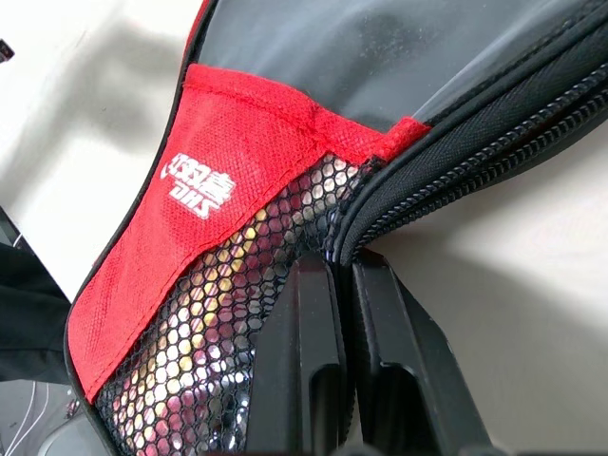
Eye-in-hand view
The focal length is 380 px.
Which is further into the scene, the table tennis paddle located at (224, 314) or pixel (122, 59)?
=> pixel (122, 59)
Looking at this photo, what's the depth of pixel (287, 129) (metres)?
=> roughly 0.102 metres
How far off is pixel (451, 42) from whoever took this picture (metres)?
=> roughly 0.092 metres
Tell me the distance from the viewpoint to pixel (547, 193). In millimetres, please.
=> roughly 87 millimetres
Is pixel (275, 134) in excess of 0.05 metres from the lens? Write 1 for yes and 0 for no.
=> 1
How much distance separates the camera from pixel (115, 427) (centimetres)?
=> roughly 10.6 centimetres
